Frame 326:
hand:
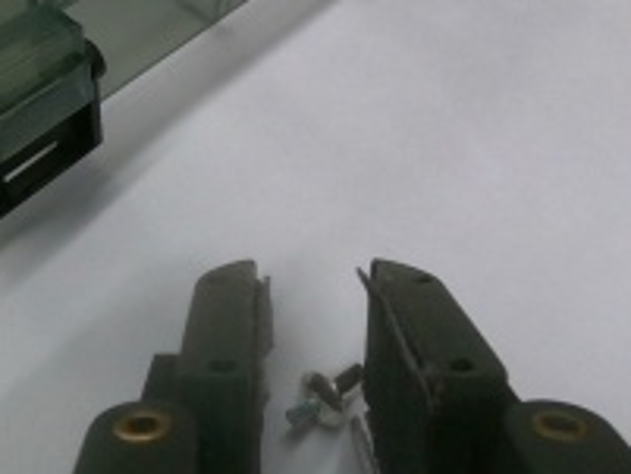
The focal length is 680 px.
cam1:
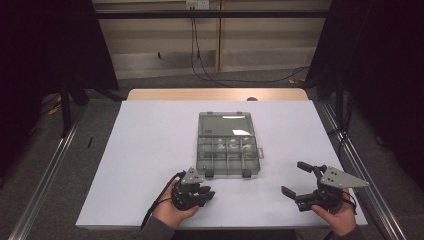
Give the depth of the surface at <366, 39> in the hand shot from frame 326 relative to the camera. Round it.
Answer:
Its depth is about 7 inches.
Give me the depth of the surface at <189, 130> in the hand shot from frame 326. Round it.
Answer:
5 inches or so.
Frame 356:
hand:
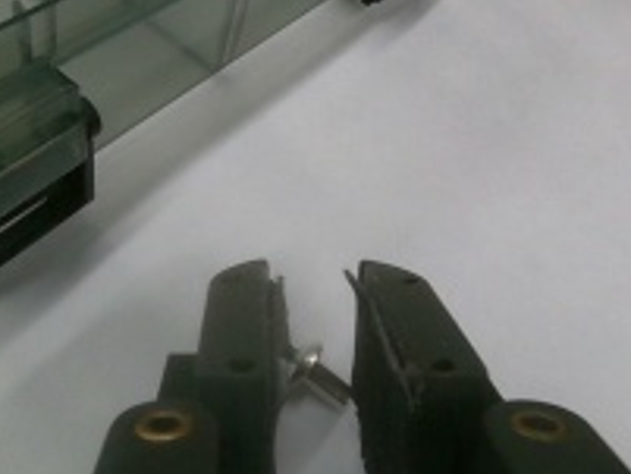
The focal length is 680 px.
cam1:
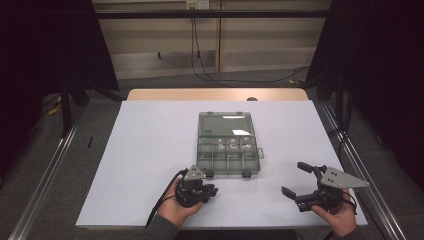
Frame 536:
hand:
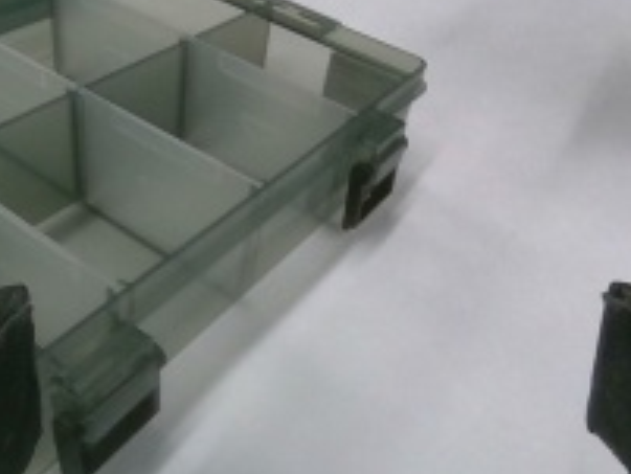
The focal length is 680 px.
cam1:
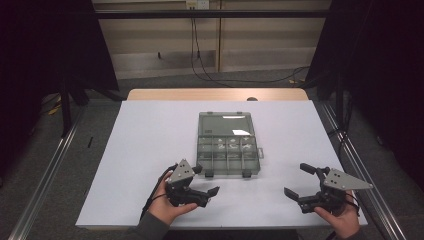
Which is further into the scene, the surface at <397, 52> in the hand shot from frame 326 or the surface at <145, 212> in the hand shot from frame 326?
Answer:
The surface at <397, 52> in the hand shot from frame 326, it's more distant.
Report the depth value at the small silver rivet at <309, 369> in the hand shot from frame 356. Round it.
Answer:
Its depth is about 4 inches.
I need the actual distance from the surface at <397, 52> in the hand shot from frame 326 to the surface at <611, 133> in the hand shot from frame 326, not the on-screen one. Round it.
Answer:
Best guess: 2 inches.
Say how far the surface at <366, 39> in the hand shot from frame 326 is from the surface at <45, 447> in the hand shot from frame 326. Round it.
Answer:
5 inches or so.
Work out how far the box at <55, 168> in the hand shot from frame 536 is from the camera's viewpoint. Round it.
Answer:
8 inches, roughly.
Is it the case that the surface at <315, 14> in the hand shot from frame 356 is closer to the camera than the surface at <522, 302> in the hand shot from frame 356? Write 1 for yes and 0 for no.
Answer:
0
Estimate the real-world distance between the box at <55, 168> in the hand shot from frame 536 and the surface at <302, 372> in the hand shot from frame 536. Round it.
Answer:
That's roughly 4 inches.
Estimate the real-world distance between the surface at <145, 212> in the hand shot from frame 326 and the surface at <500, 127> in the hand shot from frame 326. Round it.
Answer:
3 inches
